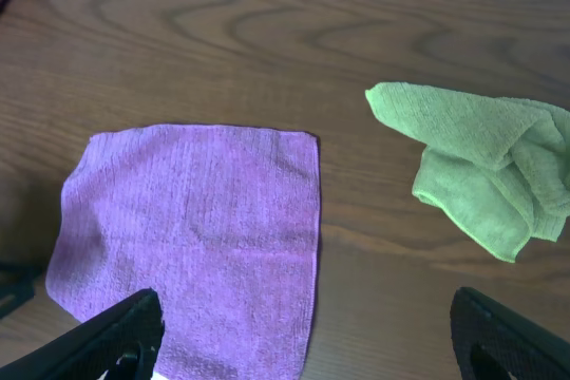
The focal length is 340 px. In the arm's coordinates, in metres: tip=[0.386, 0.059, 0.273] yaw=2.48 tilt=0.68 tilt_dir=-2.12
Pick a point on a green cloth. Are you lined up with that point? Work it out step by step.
Green cloth: at (523, 164)
Going straight down, the gripper lands at: (326, 284)
Offset right in the image ≈ 0.196 m
Offset up in the image ≈ 0.116 m
Image right, in the arm's axes = (cos(yaw), sin(yaw)) = (cos(2.48), sin(2.48)) = (-0.789, 0.614)
Image up, in the arm's axes = (-sin(yaw), cos(yaw)) = (-0.614, -0.789)
Move = offset right × image right + offset up × image up = 0.196 × (-0.789, 0.614) + 0.116 × (-0.614, -0.789) = (-0.226, 0.029) m
Goal = tip + move = (0.386, 0.059) + (-0.226, 0.029) = (0.160, 0.088) m
Distance to move = √((-0.226)² + 0.029²) = 0.228 m
Lined up (within 0.02 m)? 0.228 ≥ 0.02, so no
